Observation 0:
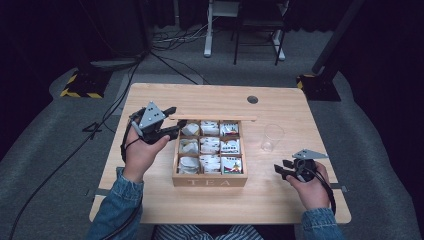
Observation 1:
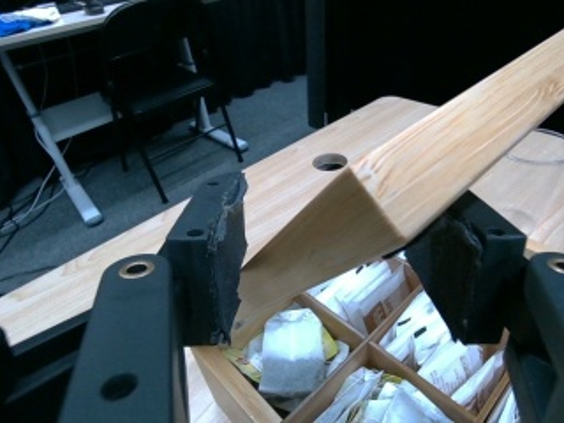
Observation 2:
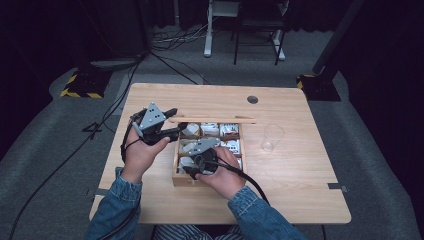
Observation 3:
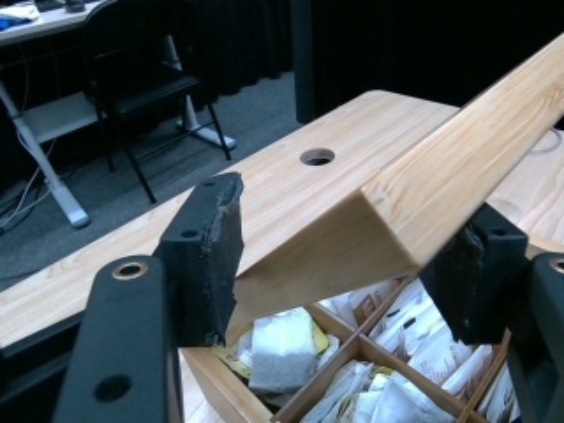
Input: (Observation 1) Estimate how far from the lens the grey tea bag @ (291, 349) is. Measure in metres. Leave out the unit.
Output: 0.242
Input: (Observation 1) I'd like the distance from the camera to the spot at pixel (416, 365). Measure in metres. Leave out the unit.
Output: 0.221
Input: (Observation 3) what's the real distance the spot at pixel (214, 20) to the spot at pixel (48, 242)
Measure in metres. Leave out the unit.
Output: 1.610
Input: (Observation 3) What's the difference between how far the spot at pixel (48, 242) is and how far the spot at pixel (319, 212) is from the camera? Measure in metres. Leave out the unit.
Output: 1.147
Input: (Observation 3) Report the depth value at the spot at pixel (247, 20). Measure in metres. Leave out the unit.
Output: 2.554
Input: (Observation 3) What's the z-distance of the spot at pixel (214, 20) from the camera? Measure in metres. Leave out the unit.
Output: 2.373
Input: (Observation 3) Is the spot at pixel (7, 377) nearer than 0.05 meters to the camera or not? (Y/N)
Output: N
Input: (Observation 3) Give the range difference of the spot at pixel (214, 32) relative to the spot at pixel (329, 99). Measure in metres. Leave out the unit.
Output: 0.814
